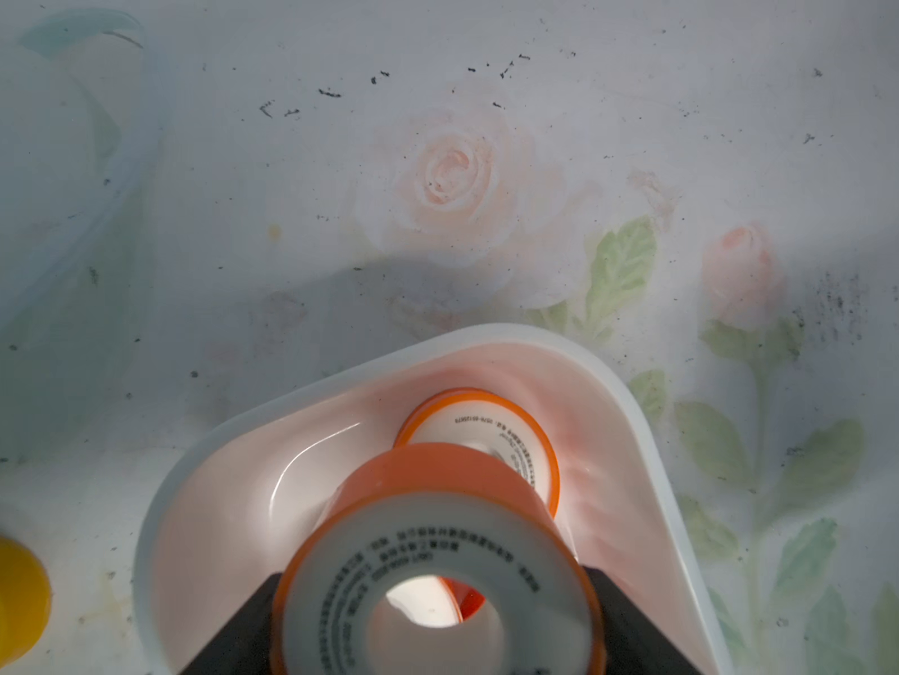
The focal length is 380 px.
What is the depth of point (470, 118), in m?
0.19
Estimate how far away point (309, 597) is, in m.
0.07
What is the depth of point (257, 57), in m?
0.18
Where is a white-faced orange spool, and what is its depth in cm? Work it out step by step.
Location: (432, 509)
Edges: (292, 559), (574, 559)
Span in pixels = 574 - 292 = 282 px
Physical span ≈ 5.1 cm
Distance = focal length · physical span / span in pixels = 380 · 5.1 / 282 = 6.9 cm
